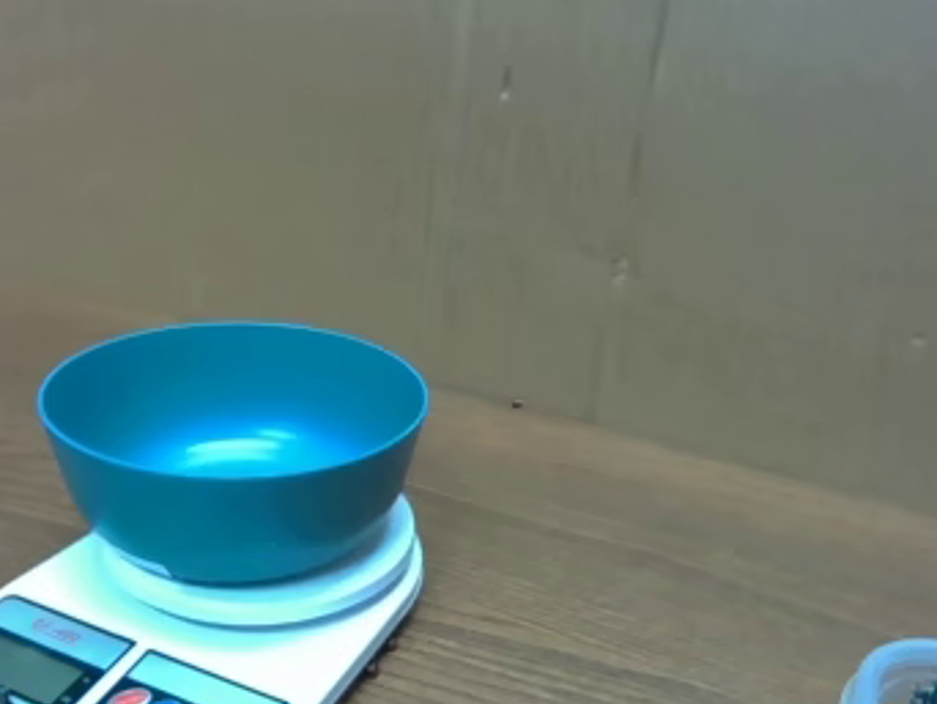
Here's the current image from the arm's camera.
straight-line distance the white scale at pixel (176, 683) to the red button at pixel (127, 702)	1.9 cm.
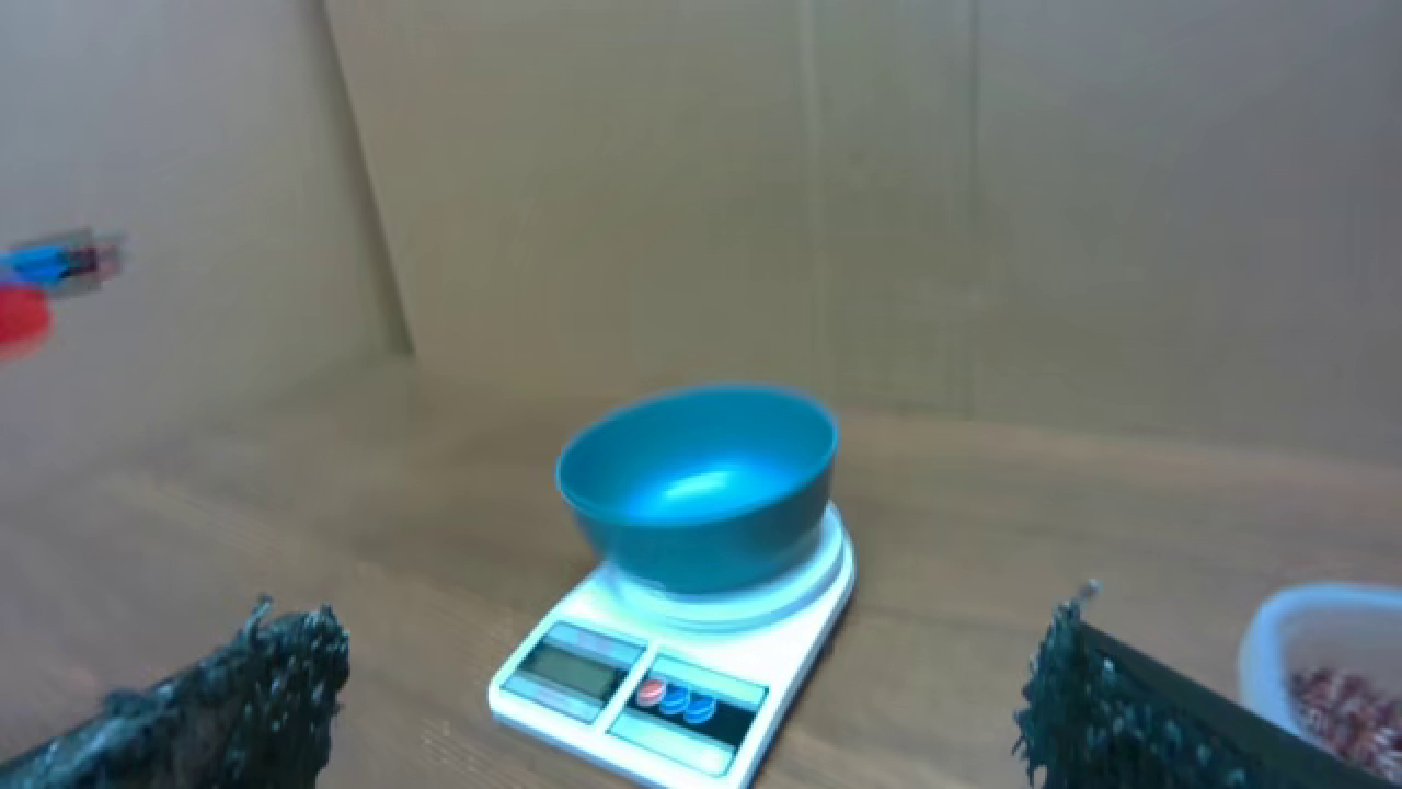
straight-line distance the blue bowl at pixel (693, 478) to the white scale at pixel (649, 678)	15.2 cm.
